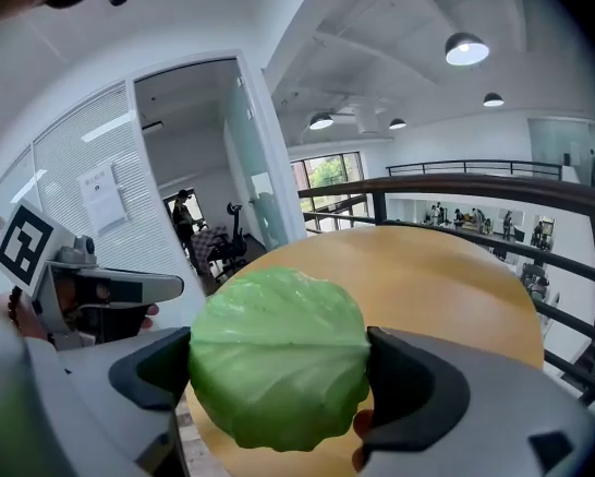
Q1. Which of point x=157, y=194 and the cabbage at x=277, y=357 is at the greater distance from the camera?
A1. point x=157, y=194

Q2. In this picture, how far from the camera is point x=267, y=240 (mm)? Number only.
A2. 2079

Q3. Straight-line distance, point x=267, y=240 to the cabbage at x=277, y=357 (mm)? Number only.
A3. 2044

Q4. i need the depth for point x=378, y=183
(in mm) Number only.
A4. 809

